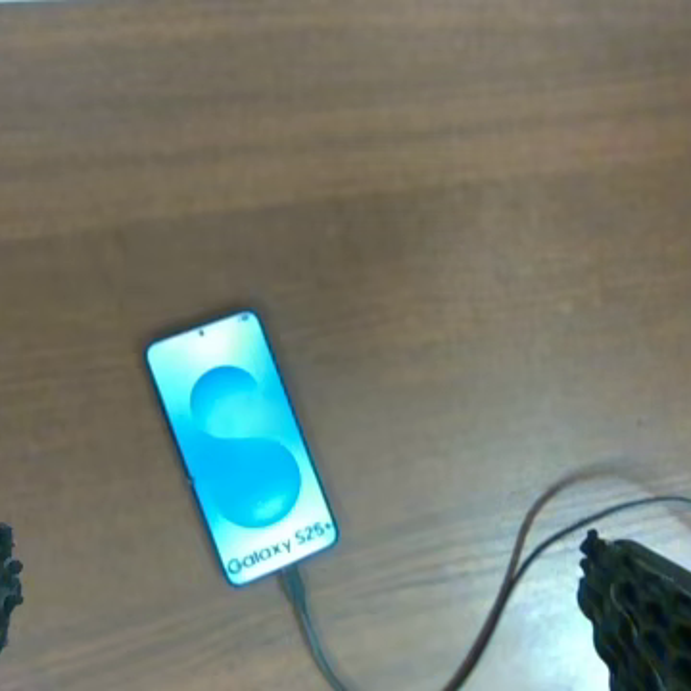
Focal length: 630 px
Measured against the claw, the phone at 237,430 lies left.
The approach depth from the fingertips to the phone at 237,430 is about 252 millimeters.
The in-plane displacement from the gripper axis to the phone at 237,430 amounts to 46 millimeters to the left and 144 millimeters down.
